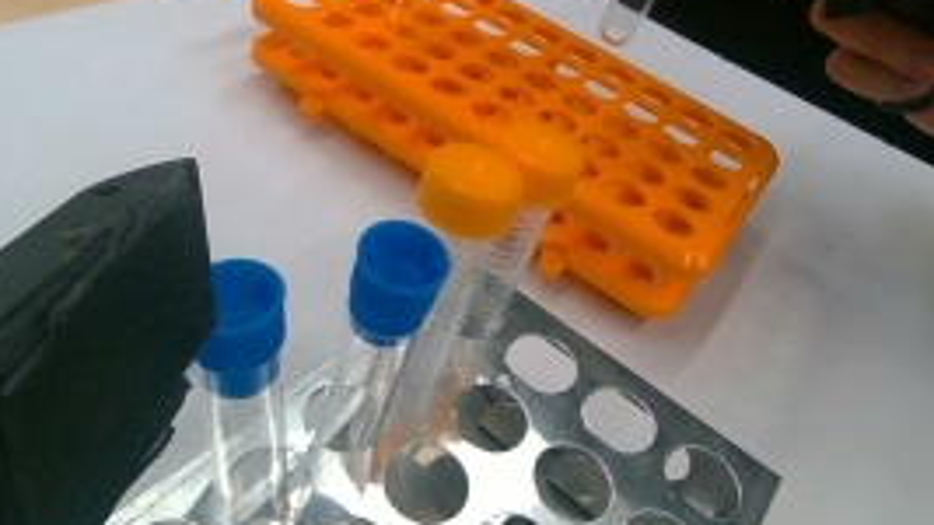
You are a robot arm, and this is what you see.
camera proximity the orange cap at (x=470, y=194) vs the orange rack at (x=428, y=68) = orange cap
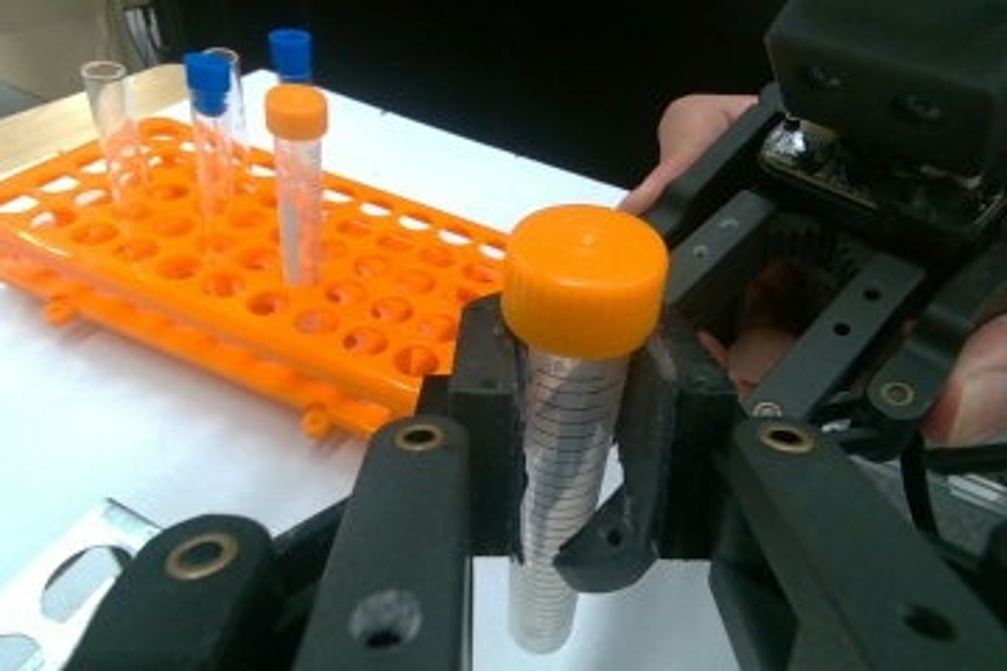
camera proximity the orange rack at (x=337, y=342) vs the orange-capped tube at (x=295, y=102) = orange-capped tube
